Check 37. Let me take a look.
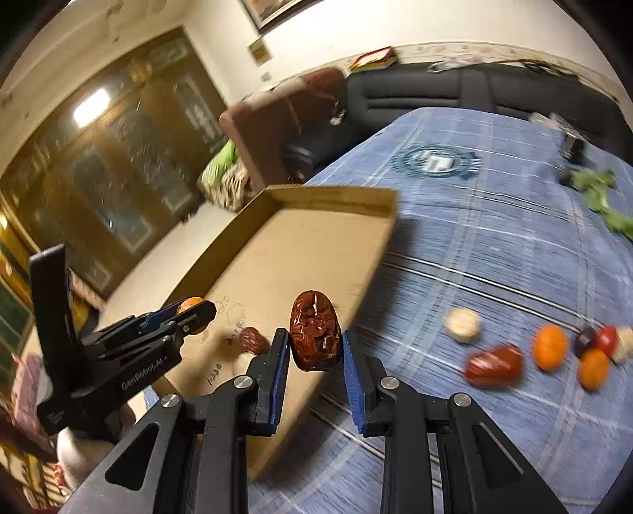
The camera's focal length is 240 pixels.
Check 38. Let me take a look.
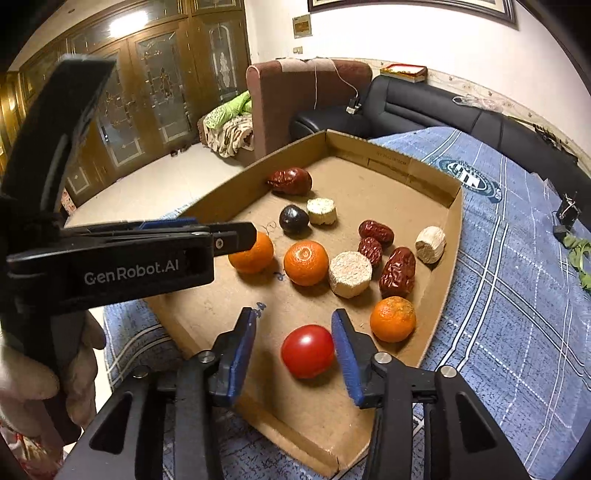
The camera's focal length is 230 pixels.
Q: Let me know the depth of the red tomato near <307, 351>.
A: 11.1 cm
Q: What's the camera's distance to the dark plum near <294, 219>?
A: 19.5 cm
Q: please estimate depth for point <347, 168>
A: 28.2 cm
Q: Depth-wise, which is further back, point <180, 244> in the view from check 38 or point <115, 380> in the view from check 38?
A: point <115, 380> in the view from check 38
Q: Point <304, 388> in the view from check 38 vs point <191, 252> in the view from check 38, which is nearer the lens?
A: point <191, 252> in the view from check 38
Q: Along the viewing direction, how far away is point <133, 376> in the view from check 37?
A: 10.3 cm
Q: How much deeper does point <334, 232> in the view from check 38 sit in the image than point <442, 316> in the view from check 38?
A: 5.5 cm
